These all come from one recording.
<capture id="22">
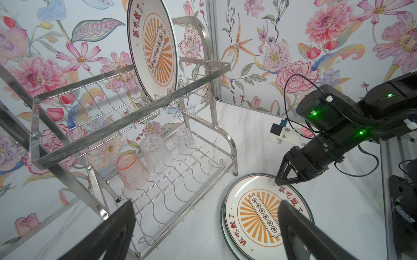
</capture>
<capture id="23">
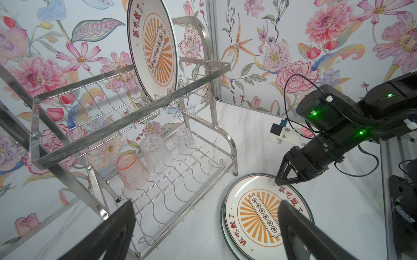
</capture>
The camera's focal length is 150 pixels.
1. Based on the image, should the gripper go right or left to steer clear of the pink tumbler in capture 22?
Right
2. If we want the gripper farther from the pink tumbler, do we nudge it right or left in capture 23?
Right
